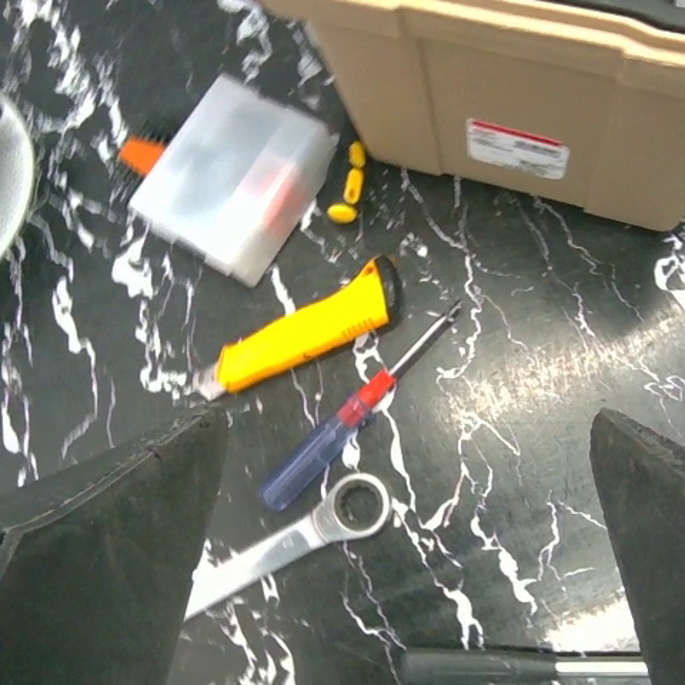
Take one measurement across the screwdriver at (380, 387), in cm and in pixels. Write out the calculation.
Physical span ≈ 16.2 cm
Opposite edges: (265, 503), (460, 307)
Span in pixels = √((460 − 265)² + (503 − 307)²) = 276 px
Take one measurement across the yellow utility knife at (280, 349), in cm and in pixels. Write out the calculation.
Physical span ≈ 14.2 cm
Opposite edges: (202, 396), (399, 280)
Span in pixels = √((399 − 202)² + (396 − 280)²) = 229 px
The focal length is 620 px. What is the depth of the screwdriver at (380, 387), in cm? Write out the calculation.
Depth = focal length × physical span ÷ span in pixels = 620 × 16.2 ÷ 276 = 36.4 cm
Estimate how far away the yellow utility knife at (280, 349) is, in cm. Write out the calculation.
Depth = focal length × physical span ÷ span in pixels = 620 × 14.2 ÷ 229 = 38.4 cm
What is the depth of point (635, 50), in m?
0.214
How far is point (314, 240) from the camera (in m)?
0.402
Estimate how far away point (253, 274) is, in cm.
38.7
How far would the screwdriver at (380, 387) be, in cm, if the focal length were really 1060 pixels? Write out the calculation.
Depth = focal length × physical span ÷ span in pixels = 1060 × 16.2 ÷ 276 = 62.2 cm
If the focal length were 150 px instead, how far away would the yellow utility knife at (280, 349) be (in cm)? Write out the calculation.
Depth = focal length × physical span ÷ span in pixels = 150 × 14.2 ÷ 229 = 9.3 cm
